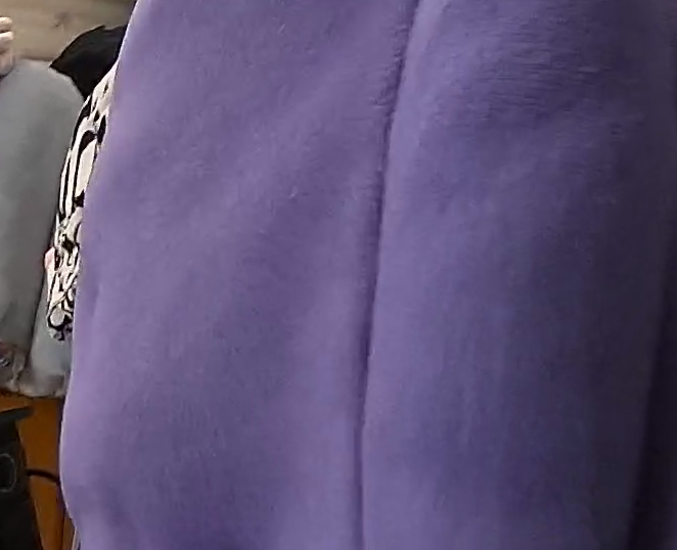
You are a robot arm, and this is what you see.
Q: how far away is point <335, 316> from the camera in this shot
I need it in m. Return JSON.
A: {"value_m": 0.090}
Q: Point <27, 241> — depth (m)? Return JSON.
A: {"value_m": 1.069}
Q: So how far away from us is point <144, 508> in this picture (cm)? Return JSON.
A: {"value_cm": 12.6}
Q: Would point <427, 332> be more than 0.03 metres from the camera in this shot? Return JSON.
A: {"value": true}
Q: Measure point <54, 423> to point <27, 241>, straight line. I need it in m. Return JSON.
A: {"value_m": 0.566}
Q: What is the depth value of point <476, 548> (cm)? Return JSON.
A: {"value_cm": 6.0}
